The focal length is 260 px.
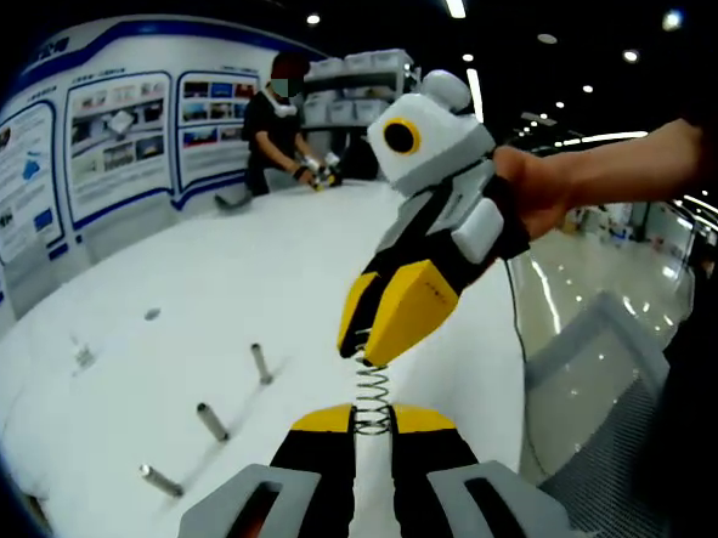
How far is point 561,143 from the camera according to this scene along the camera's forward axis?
4.144m

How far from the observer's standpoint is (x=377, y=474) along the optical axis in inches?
7.09

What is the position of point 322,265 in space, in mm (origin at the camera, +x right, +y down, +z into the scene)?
(-78, -8, 551)

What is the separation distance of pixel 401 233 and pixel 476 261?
2.13 inches

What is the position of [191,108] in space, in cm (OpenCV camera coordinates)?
(-141.7, -138.2, 152.3)

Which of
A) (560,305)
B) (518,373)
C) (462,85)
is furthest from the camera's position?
(560,305)

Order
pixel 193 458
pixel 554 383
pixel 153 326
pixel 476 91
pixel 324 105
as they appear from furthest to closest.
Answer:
pixel 476 91 → pixel 324 105 → pixel 153 326 → pixel 554 383 → pixel 193 458

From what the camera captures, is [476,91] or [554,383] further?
[476,91]

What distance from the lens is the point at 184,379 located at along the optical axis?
0.255 m

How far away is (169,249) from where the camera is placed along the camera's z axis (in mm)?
636

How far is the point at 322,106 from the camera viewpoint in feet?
7.669

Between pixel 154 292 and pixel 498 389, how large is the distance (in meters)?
0.647

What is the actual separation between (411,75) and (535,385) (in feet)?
9.035

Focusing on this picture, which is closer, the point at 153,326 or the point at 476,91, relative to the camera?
the point at 153,326

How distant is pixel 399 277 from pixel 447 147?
3.61 inches

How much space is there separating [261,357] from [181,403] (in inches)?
5.04

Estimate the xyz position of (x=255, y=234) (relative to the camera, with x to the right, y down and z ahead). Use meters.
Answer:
(-0.307, -0.104, 0.722)

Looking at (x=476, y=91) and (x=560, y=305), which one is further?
(x=476, y=91)

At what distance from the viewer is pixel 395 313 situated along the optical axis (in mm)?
102

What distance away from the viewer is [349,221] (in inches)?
33.37

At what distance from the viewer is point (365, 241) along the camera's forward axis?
68.5cm

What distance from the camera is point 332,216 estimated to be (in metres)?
0.898

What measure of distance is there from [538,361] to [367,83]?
2833 mm
